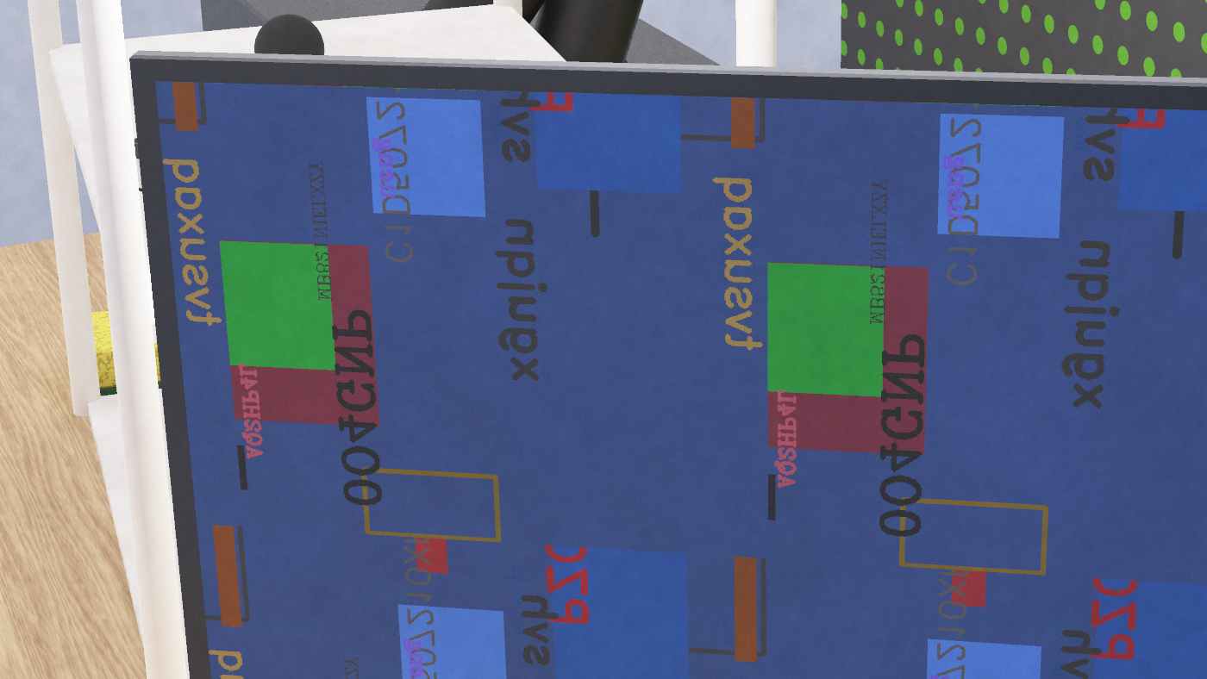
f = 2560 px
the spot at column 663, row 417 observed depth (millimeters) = 917
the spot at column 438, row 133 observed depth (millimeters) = 892
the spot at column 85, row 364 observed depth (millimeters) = 1624
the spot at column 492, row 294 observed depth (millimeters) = 911
